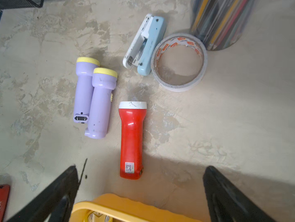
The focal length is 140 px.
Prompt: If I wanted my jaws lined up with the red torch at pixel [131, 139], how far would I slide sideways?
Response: Left: 0.017 metres

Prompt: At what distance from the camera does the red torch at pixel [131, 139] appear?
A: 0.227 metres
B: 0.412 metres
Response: A

